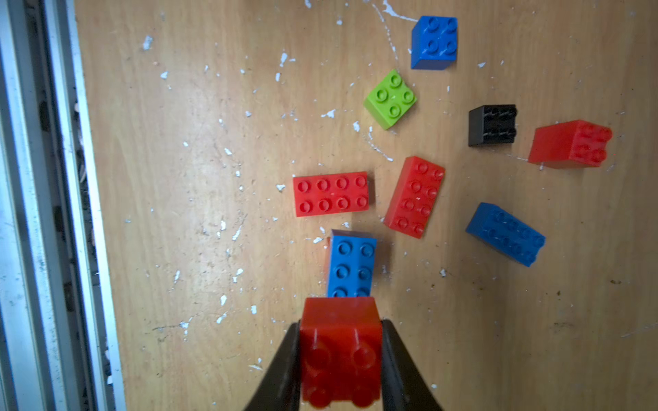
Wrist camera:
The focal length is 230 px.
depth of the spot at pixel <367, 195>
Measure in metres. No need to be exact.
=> 0.20 metres
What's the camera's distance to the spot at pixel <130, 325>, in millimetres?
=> 211 millimetres
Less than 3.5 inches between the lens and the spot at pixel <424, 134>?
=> No
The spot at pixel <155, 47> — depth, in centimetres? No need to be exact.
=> 19 centimetres
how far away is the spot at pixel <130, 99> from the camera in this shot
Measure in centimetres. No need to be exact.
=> 19 centimetres
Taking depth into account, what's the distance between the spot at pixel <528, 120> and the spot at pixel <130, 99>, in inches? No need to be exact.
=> 14 inches
